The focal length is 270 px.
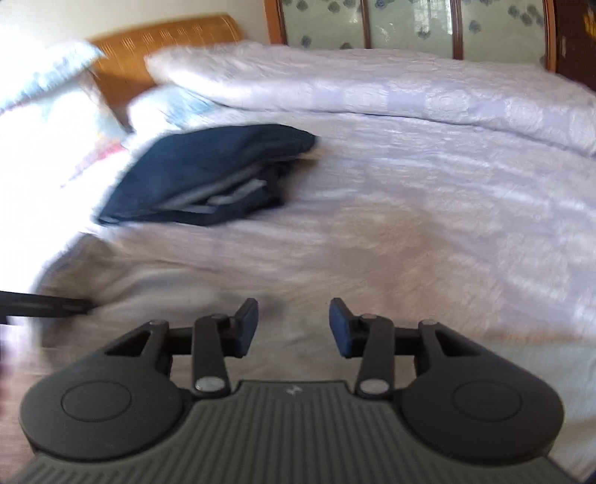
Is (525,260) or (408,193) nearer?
(525,260)

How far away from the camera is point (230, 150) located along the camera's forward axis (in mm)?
399

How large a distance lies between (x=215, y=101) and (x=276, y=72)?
0.775 ft

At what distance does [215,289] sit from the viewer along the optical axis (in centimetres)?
25.1

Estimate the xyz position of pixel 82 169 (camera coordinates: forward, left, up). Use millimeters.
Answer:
(599, 580, 195)

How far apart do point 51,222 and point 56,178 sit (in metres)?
0.171

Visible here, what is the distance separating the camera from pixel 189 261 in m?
0.285

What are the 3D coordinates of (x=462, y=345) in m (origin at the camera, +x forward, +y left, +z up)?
(0.068, -0.052, -0.032)

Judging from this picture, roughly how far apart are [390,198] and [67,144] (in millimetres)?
795

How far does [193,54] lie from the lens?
3.121 feet

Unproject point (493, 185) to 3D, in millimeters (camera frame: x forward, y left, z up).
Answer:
(316, -289, 77)

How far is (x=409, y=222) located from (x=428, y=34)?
1900mm

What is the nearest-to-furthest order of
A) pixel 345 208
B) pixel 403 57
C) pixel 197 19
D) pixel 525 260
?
pixel 525 260, pixel 345 208, pixel 403 57, pixel 197 19

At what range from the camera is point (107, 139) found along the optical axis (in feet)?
2.126

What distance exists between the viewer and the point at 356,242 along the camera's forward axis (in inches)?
10.70

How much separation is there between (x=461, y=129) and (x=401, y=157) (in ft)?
0.768

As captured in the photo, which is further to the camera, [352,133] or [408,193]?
[352,133]

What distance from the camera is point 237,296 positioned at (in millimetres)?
241

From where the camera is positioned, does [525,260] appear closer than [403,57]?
Yes

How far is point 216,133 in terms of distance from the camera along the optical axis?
1.483 ft

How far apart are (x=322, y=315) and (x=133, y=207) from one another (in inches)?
12.37

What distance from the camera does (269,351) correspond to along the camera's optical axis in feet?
0.638

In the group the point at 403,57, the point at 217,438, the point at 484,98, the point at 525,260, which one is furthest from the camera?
the point at 403,57
